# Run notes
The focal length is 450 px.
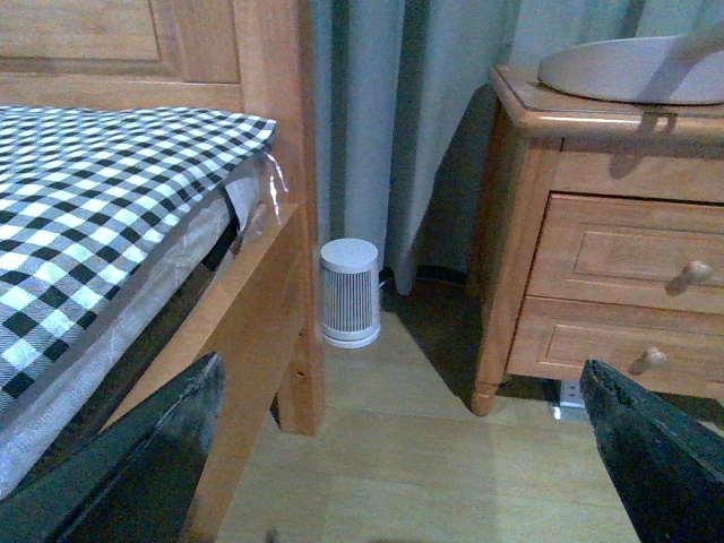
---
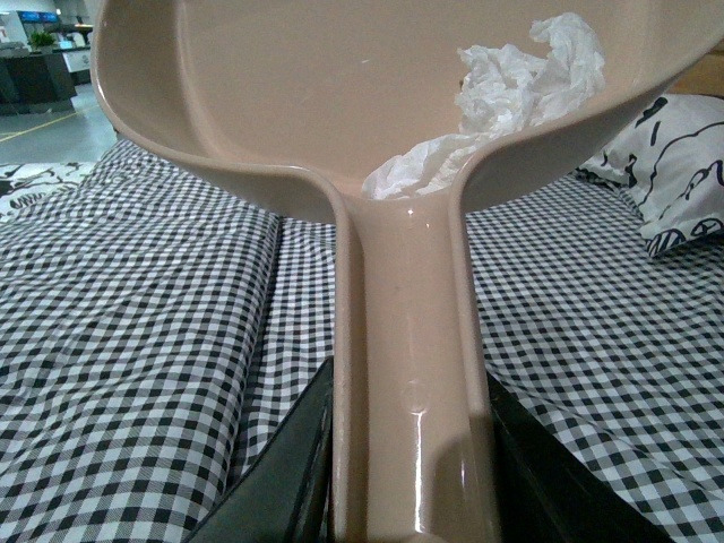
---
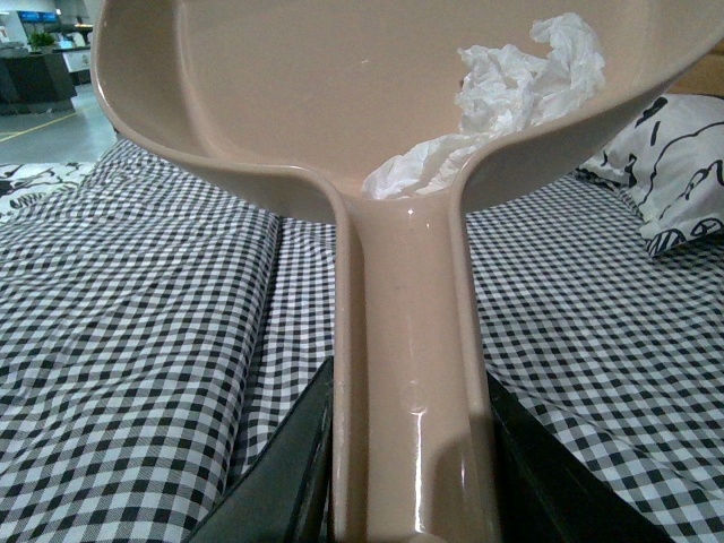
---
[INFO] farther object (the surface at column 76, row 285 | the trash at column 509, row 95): The surface at column 76, row 285.
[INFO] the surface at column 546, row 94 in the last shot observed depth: 15.1 cm.
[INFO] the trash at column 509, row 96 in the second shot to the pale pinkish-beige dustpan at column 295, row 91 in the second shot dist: 9.0 cm.
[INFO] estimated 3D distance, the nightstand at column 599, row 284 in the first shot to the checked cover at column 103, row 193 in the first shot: 55.4 cm.
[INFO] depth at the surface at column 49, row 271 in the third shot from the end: 20.4 cm.
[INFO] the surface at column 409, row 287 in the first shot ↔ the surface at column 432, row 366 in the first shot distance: 20.4 cm.
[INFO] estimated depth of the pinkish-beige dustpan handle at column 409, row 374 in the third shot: 8.8 cm.
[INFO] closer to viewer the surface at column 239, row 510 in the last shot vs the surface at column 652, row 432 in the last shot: The surface at column 239, row 510 in the last shot.
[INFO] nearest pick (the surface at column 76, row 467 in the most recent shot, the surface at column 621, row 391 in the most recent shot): The surface at column 76, row 467 in the most recent shot.
